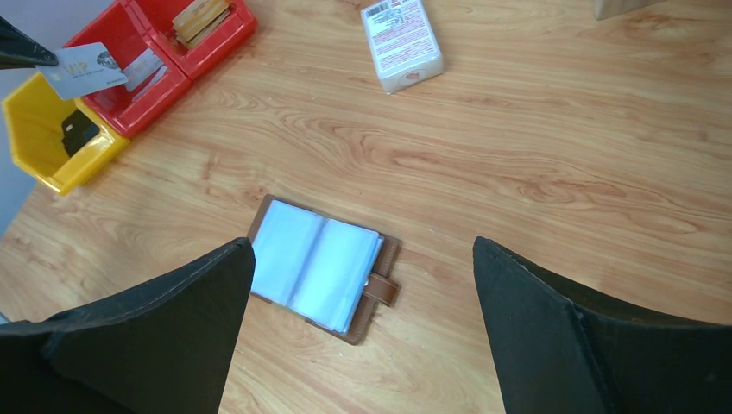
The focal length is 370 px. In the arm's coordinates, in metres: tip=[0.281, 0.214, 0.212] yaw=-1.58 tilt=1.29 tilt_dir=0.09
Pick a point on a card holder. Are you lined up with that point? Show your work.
Card holder: pixel (382, 288)
Where the gripper would land if lowered straight down: (430, 309)
Gap right in the picture: about -0.038 m
Gap up in the picture: about 0.019 m
Picture right, in the arm's axes = (cos(yaw), sin(yaw)) = (cos(-1.58), sin(-1.58)) = (-0.009, -1.000)
Picture up, in the arm's axes = (-sin(yaw), cos(yaw)) = (1.000, -0.009)
Move = gap right * picture right + gap up * picture up = -0.038 * (-0.009, -1.000) + 0.019 * (1.000, -0.009) = (0.019, 0.038) m
Target = tip + move = (0.281, 0.214) + (0.019, 0.038) = (0.300, 0.252) m
Length of the move = sqrt(0.019^2 + 0.038^2) = 0.042 m
Lined up (within 0.02 m)? 0.042 >= 0.02, so no
